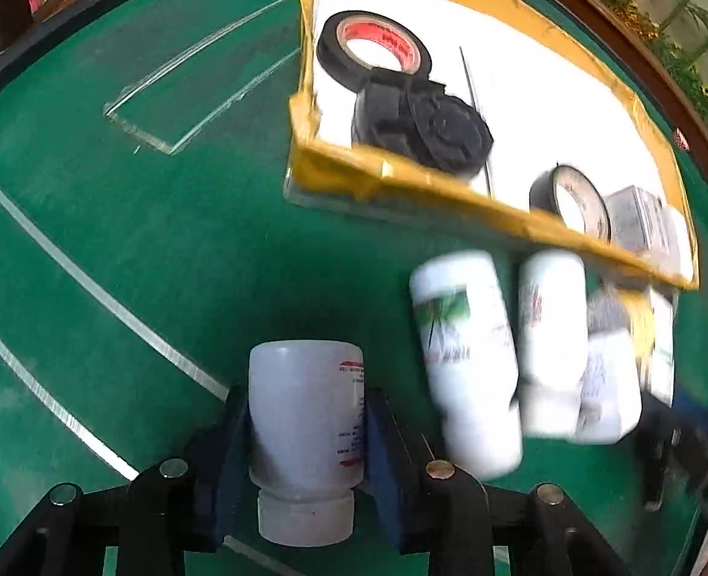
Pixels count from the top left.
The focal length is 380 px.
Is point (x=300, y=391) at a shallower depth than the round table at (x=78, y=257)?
yes
